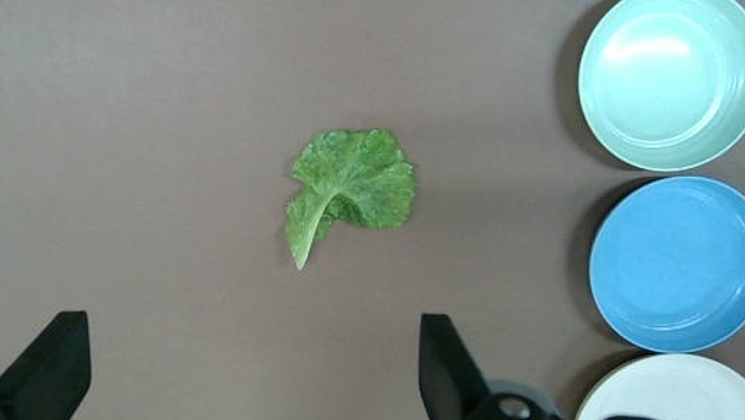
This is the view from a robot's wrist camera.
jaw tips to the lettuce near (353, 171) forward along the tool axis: 440 millimeters
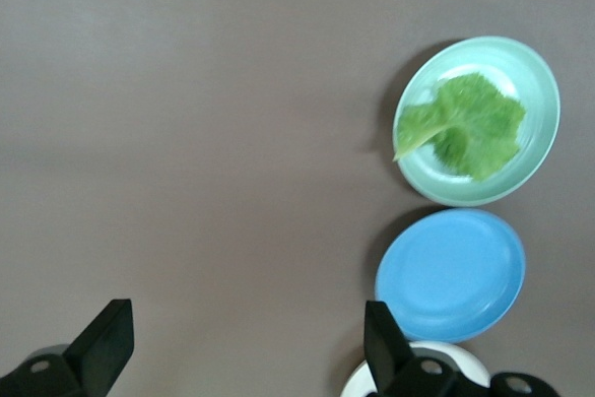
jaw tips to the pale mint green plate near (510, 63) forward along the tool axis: 306 millimeters
